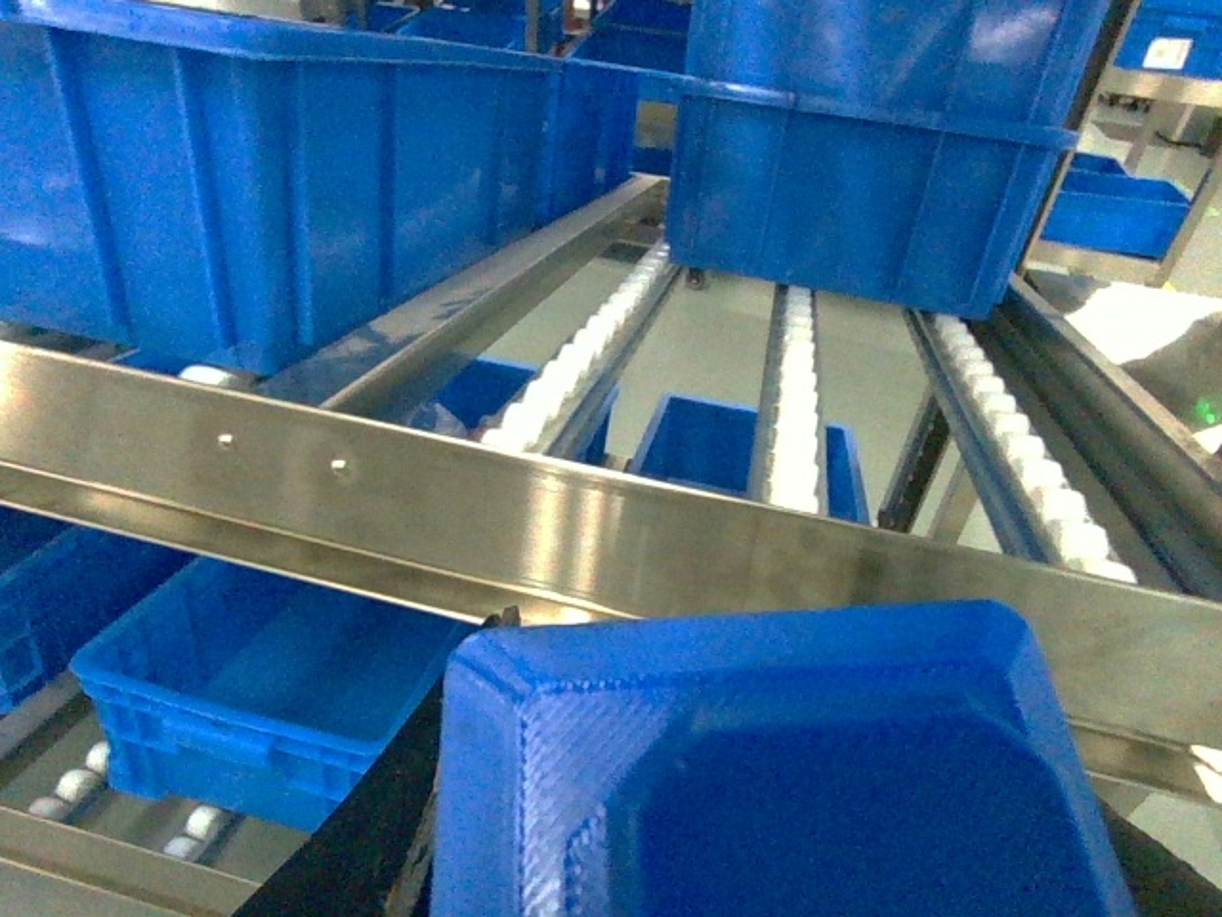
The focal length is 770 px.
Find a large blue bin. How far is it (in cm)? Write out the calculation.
Position in the image: (867, 148)
Edges: (680, 112), (1056, 161)
Apparent size = √((1056 − 680)² + (161 − 112)²) = 379 px
Physical size ≈ 32.3 cm
Distance = focal length × physical size ÷ apparent size = 770 × 32.3 ÷ 379 = 65.6 cm
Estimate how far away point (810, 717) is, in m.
0.064
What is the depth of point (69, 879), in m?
0.733
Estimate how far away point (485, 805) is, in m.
0.067
